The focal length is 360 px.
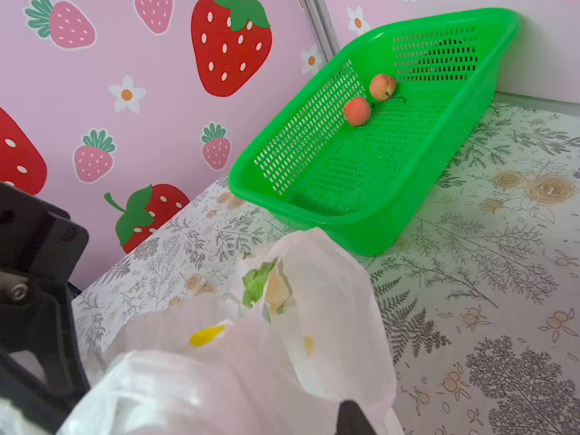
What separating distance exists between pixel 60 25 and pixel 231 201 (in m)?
0.38

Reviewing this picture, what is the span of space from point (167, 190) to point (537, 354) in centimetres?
66.2

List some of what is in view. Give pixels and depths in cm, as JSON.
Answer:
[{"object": "basket", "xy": [379, 233], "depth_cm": 38.2}]

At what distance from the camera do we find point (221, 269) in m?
0.54

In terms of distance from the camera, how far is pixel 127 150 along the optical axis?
685 millimetres

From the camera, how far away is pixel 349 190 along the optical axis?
1.713 feet

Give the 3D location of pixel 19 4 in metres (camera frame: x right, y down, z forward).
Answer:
(-0.414, -0.306, 0.534)

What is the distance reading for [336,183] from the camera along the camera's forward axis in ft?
1.79

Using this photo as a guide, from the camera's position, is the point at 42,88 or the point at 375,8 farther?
the point at 375,8

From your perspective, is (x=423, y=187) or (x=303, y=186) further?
(x=303, y=186)

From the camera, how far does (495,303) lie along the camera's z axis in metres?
0.34

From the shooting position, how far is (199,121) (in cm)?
73.4

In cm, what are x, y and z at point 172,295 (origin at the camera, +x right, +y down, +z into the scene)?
(-18.1, 11.2, 54.7)

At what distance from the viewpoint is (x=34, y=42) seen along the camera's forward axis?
1.835 ft

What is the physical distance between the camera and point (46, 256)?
0.506ft

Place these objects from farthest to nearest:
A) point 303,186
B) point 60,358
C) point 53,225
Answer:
point 303,186 > point 53,225 > point 60,358

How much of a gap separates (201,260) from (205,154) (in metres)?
0.27

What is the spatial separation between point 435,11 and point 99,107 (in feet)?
1.89
